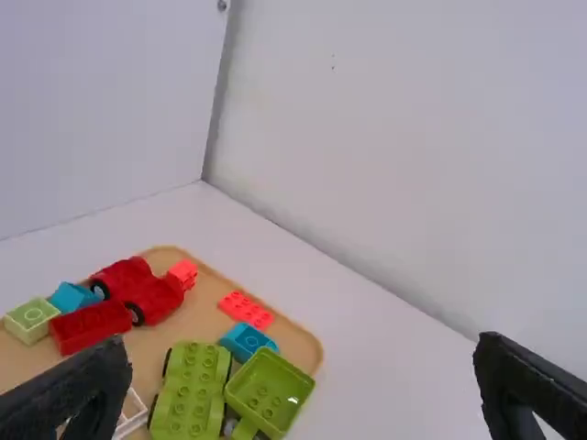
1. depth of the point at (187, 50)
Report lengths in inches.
20.8 in.
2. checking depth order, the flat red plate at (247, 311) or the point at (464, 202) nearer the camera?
The flat red plate at (247, 311).
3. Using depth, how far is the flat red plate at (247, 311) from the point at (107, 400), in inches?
14.1 in.
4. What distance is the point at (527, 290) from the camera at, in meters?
0.499 m.
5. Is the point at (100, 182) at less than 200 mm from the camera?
No.
